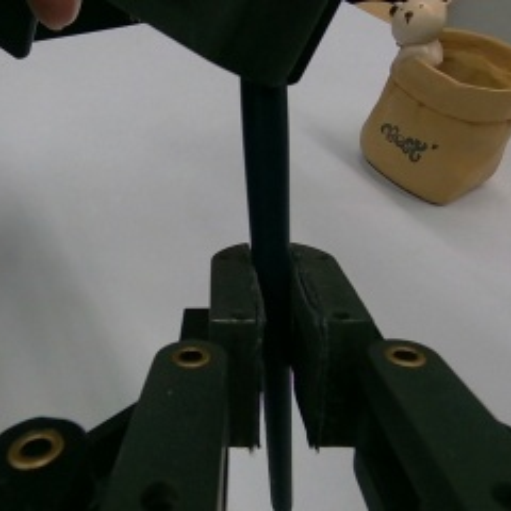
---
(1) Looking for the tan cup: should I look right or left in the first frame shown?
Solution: right
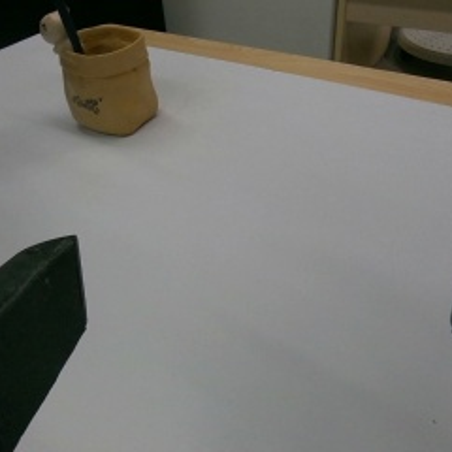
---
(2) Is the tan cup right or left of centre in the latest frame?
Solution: left
